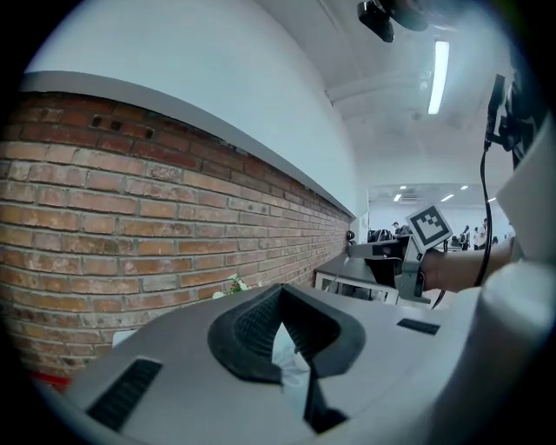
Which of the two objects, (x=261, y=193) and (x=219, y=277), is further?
(x=261, y=193)

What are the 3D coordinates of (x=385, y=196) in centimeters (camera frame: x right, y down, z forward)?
(445.6, -102.0, 449.4)

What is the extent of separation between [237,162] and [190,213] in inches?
11.44

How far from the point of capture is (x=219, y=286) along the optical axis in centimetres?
46.8

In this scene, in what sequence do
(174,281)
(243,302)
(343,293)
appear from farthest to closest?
(343,293) → (174,281) → (243,302)

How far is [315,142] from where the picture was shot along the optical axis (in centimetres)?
82.3

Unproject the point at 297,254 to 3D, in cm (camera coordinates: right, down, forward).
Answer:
(14.2, 23.4, 91.2)

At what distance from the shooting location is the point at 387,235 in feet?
3.82

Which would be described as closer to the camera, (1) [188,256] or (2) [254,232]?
(1) [188,256]

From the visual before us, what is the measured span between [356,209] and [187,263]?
8.854 feet

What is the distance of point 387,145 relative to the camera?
82.64 inches

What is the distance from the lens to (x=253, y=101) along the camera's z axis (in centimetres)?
39.9

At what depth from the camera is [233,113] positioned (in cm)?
34.4

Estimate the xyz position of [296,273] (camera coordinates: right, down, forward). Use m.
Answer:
(0.138, 0.378, 0.910)

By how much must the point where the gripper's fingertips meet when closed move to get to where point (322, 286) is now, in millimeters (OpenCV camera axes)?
(413, 554, 1006)

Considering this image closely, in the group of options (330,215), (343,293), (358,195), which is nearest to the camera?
(330,215)

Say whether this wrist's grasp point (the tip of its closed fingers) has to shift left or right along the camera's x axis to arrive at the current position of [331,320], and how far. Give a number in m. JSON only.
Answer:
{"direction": "right", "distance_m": 0.021}

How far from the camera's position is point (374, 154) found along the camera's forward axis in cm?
226.8

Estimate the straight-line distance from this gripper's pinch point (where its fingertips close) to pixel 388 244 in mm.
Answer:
204

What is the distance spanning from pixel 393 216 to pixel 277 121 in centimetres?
601.5

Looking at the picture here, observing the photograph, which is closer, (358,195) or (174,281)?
(174,281)

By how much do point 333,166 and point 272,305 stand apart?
4.207 feet

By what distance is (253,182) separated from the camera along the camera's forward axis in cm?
59.6

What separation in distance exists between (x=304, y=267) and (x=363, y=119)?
101.81 inches

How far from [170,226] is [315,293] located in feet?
1.46

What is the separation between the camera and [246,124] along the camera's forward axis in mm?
387

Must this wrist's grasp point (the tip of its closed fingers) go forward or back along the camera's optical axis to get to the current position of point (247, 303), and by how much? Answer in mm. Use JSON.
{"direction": "back", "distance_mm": 32}
